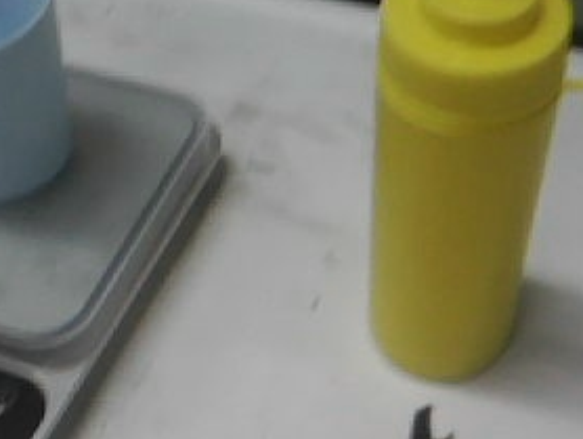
Query: Taking depth into account, what's the distance between the surface at (x=342, y=253) and the surface at (x=403, y=183), in cm? Answer in a sentence.
Result: The surface at (x=342, y=253) and the surface at (x=403, y=183) are 12.9 cm apart.
Query: Estimate the distance between the camera and the surface at (x=292, y=169). (Unit: cm) Answer in a sentence.
Result: The range from the camera to the surface at (x=292, y=169) is 51.2 cm.
Query: Depth ordering question: the surface at (x=403, y=183) in front of the surface at (x=42, y=253) relative to the camera? Yes or no?
Result: yes
Query: So how far away from us is the surface at (x=342, y=253) in this picture, in cm? Answer in a sentence.
Result: The surface at (x=342, y=253) lies at roughly 47.5 cm from the camera.
Query: farther from camera: the surface at (x=560, y=3) than the surface at (x=307, y=101)? Yes or no?
Result: no
Query: is the camera less than 70 cm away from the surface at (x=286, y=200)
Yes or no?
Result: yes
